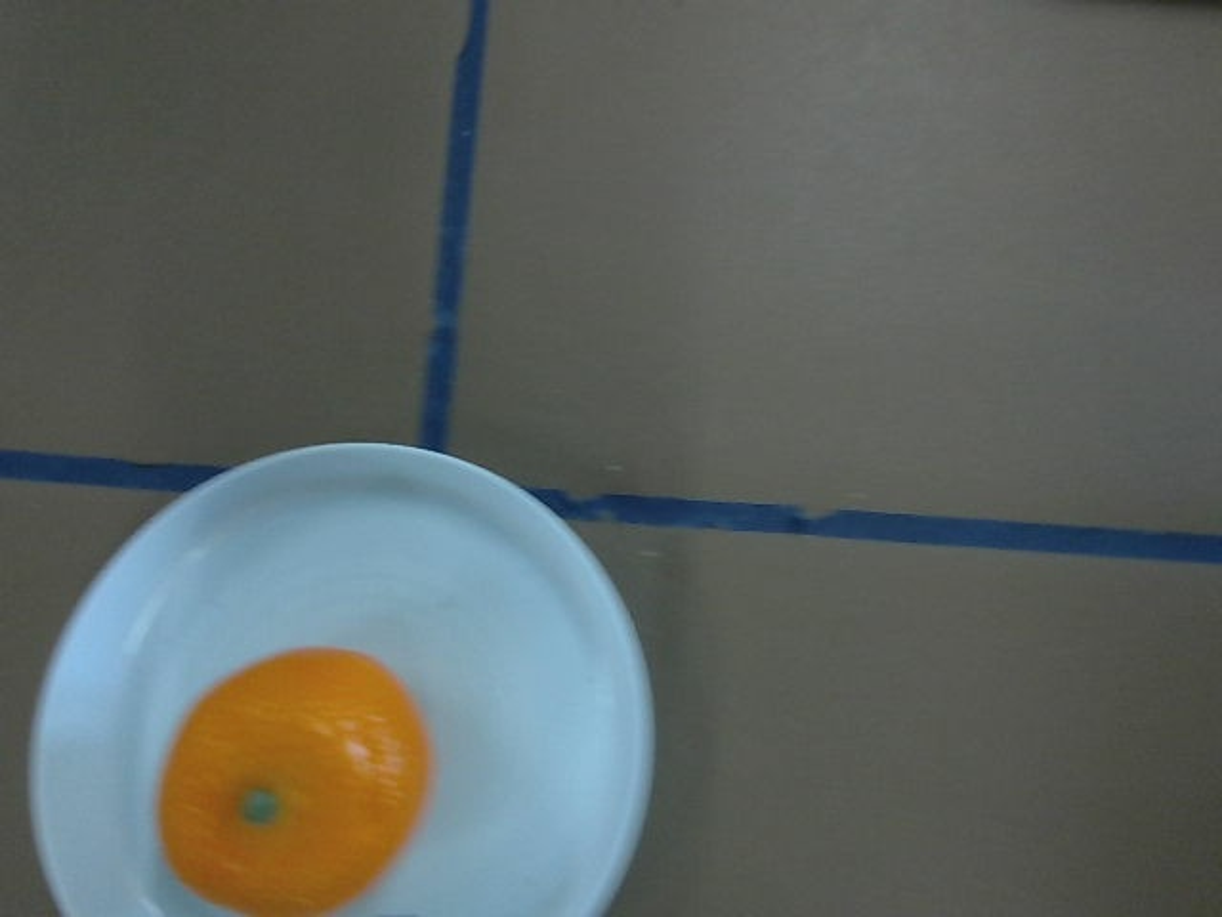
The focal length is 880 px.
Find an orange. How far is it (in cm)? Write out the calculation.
Location: (294, 782)
Endpoints: (173, 751), (419, 813)
Size in pixels = √((419 − 173)² + (813 − 751)²) = 254 px
Real size ≈ 7.5 cm
Depth = focal length × real size / size in pixels = 880 × 7.5 / 254 = 26.0 cm
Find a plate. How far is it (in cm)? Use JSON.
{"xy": [405, 554], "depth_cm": 29.2}
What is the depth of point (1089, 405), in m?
0.306
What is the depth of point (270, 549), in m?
0.290
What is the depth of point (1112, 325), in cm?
31.0
